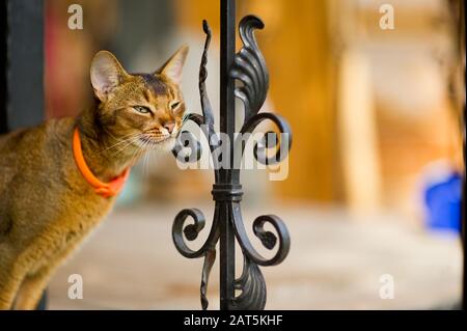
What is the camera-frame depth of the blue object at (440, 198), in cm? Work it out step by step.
Edge pixels: (455, 171), (454, 232)
True size across the line of sight ≈ 21.2 cm
Size in pixels = √((455 − 454)² + (232 − 171)²) = 61 px
Focal length ≈ 1690 px
Distance from the camera = focal length × true size ÷ size in pixels = 1690 × 21.2 ÷ 61 = 587.3 cm
